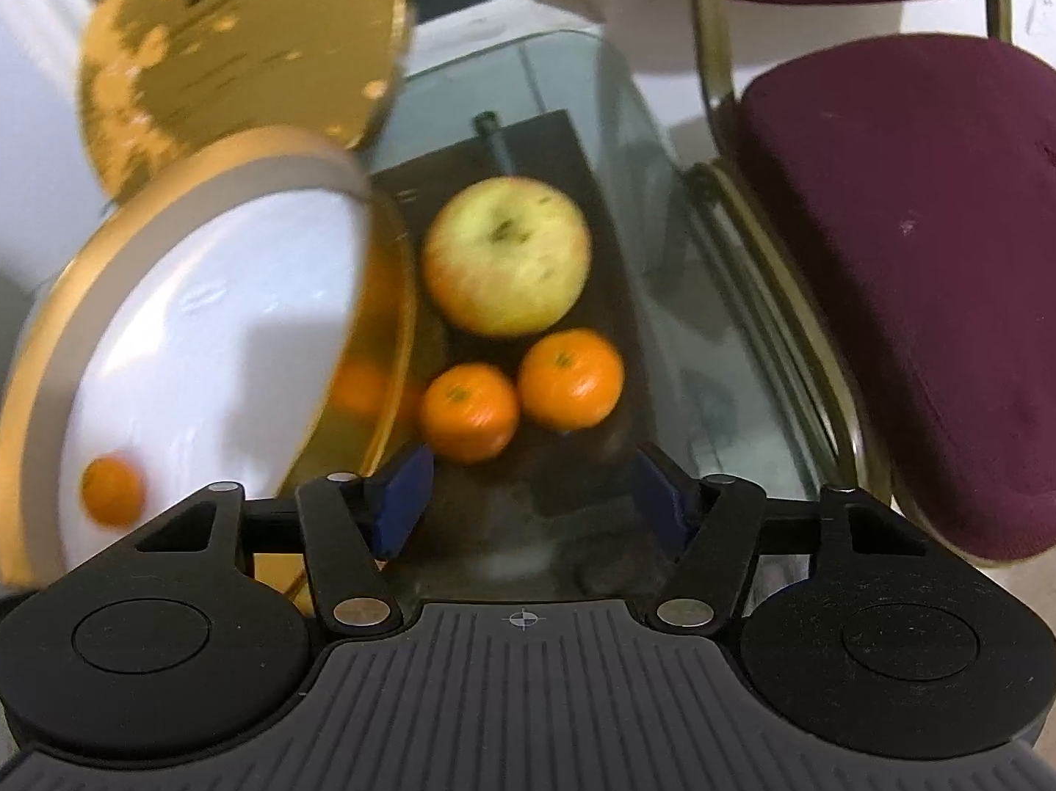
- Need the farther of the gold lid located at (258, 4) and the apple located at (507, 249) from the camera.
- The gold lid.
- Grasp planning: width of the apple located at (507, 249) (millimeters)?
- ~80 millimeters.
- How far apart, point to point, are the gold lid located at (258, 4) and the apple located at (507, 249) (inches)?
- ~12.8 inches.
